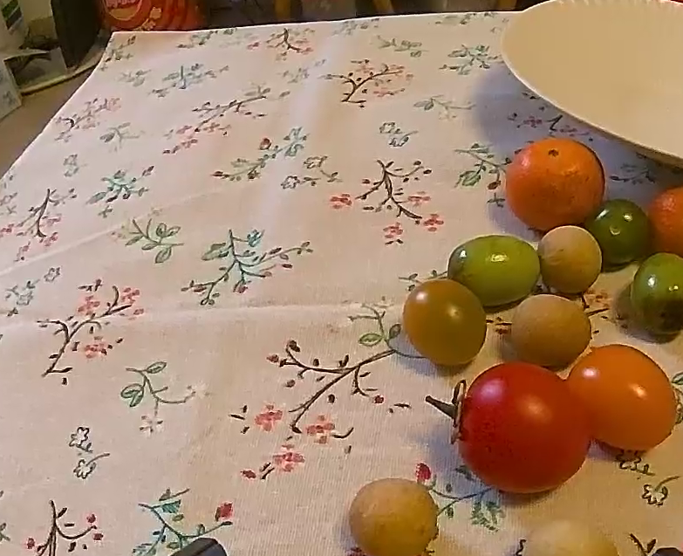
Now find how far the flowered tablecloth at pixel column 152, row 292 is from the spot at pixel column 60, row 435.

The estimated distance from the flowered tablecloth at pixel column 152, row 292 to the spot at pixel column 60, row 435 is 77 millimetres.

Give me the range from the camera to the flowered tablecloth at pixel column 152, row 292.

The flowered tablecloth at pixel column 152, row 292 appears at a camera distance of 286 millimetres.

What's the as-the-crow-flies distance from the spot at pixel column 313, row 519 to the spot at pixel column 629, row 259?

The estimated distance from the spot at pixel column 629, row 259 to the spot at pixel column 313, row 519 is 161 millimetres.

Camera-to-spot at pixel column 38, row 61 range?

Relative to the camera, the spot at pixel column 38, row 61 sits at a depth of 1382 millimetres.

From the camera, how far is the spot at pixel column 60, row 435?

The camera is separated from the spot at pixel column 60, row 435 by 236 millimetres.

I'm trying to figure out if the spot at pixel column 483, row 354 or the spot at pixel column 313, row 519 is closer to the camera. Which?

The spot at pixel column 483, row 354 and the spot at pixel column 313, row 519 differ in depth, and the closer of them is the spot at pixel column 313, row 519.

